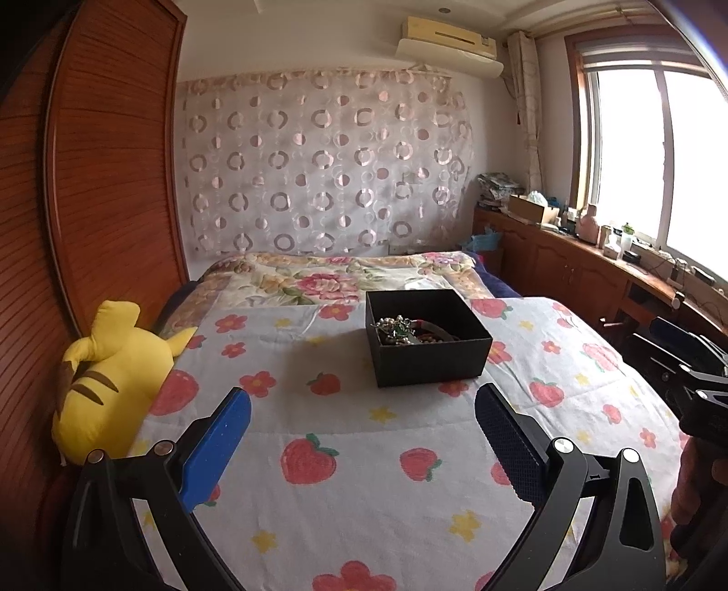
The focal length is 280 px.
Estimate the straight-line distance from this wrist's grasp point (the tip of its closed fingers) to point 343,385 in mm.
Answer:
179

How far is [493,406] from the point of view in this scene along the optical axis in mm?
90

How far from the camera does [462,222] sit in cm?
221.3

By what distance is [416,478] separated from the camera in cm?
19.9

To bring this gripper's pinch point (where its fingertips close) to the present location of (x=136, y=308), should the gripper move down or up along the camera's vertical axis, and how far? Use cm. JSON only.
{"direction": "up", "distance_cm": 3.6}

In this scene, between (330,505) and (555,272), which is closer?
(330,505)

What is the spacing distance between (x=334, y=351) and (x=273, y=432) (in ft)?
0.462

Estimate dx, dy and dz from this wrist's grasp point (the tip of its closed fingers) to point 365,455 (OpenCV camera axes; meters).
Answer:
(0.002, 0.094, 0.091)

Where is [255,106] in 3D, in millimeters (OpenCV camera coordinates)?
(-784, -1485, 1533)

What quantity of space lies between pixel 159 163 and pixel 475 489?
136.2cm

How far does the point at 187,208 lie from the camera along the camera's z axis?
1.782 m

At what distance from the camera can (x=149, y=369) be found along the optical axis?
0.466 m

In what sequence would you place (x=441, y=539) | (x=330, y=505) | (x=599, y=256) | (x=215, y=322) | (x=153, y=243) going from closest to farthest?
(x=441, y=539)
(x=330, y=505)
(x=215, y=322)
(x=153, y=243)
(x=599, y=256)

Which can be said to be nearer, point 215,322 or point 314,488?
point 314,488

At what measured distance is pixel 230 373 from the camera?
1.010 feet

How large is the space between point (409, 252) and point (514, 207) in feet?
3.072

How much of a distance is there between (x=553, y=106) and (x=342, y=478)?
2.557 meters

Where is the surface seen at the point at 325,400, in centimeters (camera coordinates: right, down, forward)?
(-3.9, 9.5, 27.9)

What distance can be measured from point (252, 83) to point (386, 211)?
4.888 feet

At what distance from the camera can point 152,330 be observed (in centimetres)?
80.7

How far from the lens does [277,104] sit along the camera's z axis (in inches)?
61.55

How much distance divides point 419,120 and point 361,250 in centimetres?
116.7

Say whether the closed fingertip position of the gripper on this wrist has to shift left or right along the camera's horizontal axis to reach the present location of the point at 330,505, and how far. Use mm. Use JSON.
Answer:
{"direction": "left", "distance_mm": 25}

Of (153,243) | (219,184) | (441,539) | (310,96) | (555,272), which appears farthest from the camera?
(219,184)

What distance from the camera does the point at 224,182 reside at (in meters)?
1.768

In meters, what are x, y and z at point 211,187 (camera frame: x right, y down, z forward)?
(-1.156, -0.928, 1.757)

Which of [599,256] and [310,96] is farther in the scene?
[310,96]
